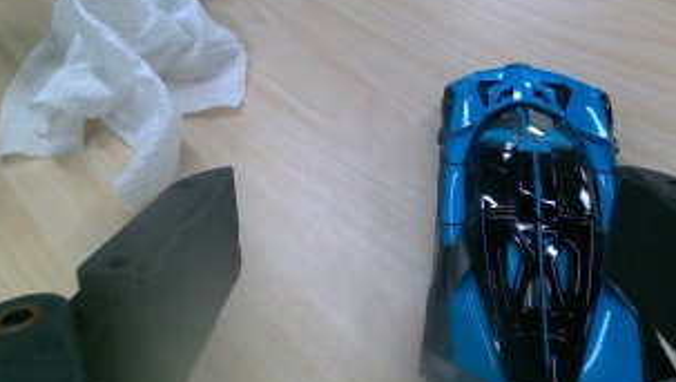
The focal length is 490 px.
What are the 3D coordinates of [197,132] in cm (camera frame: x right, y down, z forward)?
(-6.7, -2.8, 24.1)

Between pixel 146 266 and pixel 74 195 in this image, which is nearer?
pixel 146 266

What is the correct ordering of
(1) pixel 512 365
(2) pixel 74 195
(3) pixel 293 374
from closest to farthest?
(1) pixel 512 365 → (3) pixel 293 374 → (2) pixel 74 195

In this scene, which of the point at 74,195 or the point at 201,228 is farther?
the point at 74,195

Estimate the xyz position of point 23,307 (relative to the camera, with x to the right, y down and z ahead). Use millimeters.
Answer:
(-39, 15, 66)

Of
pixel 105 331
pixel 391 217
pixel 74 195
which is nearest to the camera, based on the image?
pixel 105 331

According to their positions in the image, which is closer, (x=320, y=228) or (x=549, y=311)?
(x=549, y=311)

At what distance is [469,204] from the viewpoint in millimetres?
163

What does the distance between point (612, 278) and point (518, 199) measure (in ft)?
0.223

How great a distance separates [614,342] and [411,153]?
0.111 m

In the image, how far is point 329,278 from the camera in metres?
0.187

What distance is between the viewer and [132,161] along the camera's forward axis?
0.680ft

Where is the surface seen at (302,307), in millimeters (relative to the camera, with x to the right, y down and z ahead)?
(-13, 42, 183)

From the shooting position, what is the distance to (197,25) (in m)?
0.247

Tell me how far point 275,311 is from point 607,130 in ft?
0.460

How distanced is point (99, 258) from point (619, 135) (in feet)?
0.665

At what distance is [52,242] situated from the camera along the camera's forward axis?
0.219 meters

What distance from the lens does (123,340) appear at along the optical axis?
0.068 m

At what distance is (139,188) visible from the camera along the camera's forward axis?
0.207 m

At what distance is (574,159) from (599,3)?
0.135 metres

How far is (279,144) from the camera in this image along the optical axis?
228 mm

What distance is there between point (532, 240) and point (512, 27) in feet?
0.471

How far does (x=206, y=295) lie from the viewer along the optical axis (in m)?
0.085
